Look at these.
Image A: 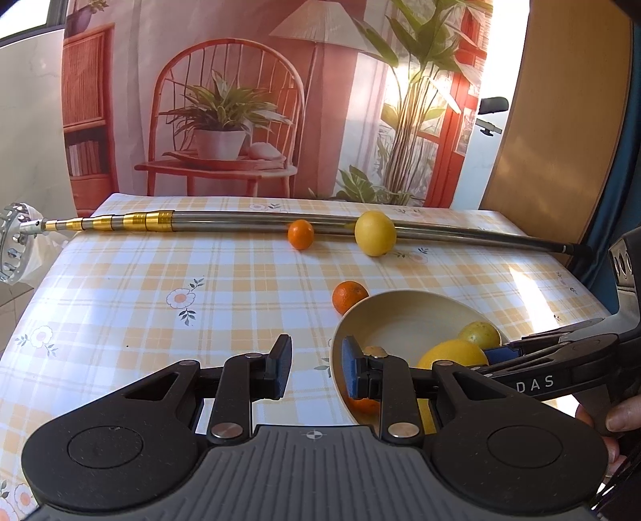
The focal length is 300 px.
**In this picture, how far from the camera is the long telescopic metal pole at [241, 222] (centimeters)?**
Around 39.7cm

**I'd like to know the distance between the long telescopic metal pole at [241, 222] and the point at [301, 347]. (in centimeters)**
Around 20.9cm

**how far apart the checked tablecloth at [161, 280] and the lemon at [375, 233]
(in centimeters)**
Around 26.6cm

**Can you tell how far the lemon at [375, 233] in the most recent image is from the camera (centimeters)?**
Around 37.6cm

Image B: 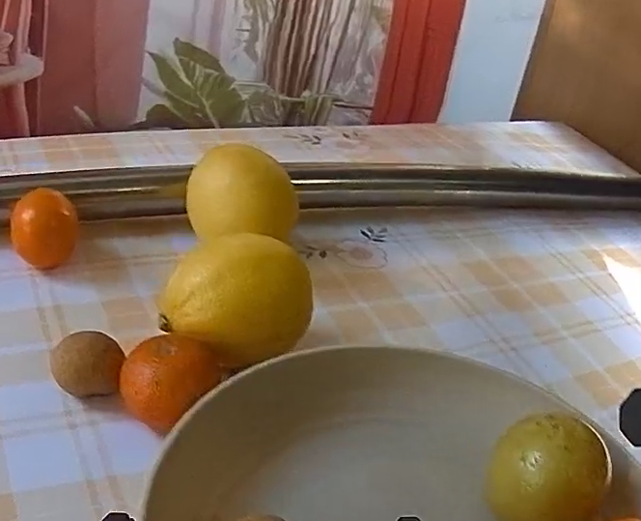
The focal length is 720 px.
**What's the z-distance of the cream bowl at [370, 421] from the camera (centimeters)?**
Around 27.9cm

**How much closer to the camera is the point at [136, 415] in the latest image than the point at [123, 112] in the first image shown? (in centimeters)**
34.8cm

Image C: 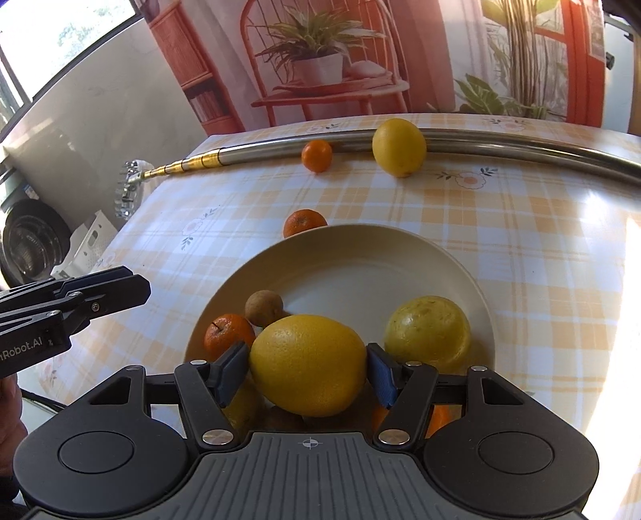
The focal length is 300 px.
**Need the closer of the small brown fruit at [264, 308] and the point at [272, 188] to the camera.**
The small brown fruit at [264, 308]

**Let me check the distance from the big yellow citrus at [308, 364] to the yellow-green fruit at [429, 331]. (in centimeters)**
Around 6.2cm

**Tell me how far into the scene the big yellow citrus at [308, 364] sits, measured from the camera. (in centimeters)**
Around 11.4cm

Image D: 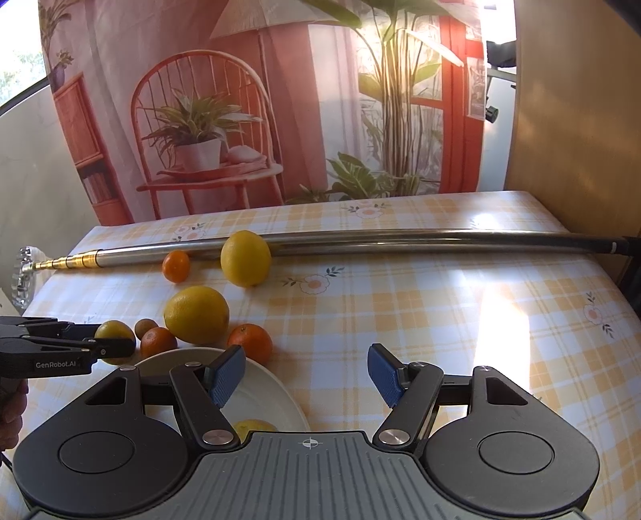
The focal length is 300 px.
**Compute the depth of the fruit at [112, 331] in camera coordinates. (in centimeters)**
Around 24.1cm

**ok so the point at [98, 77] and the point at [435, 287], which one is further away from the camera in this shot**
The point at [98, 77]

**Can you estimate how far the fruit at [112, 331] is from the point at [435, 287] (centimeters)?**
Around 32.5cm

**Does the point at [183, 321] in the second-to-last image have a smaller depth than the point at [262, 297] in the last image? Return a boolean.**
True

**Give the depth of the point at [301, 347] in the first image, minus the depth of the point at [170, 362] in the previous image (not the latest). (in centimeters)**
3.5cm

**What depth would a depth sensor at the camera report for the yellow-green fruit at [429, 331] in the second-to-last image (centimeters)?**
Around 13.4cm

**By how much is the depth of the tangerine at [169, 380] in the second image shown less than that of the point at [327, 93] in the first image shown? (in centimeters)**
41.8cm

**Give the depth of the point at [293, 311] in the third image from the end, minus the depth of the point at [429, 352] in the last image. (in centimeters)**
5.4cm

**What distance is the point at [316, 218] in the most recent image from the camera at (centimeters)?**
Around 42.2cm

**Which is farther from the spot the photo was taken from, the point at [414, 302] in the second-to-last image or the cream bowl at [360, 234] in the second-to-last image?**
The cream bowl at [360, 234] in the second-to-last image

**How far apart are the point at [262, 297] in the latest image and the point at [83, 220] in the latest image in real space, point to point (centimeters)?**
Around 120.0cm

